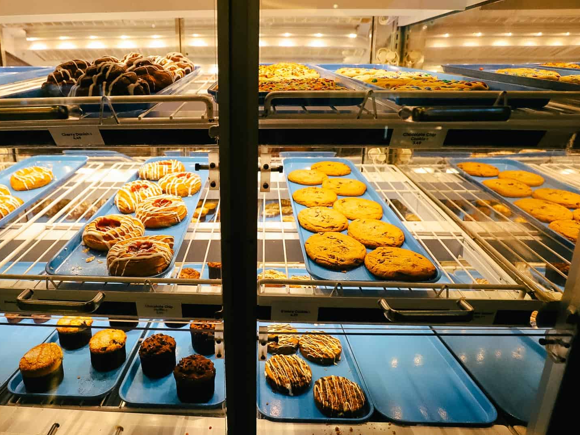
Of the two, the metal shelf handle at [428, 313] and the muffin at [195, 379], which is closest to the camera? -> metal shelf handle
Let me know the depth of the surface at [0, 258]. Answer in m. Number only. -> 0.835
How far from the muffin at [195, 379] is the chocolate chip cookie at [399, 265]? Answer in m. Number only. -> 0.363
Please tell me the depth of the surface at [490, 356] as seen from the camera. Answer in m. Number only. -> 0.898
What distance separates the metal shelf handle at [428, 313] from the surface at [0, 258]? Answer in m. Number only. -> 0.665
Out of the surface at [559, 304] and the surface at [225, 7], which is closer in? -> surface at [225, 7]
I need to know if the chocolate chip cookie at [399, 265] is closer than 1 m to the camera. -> yes
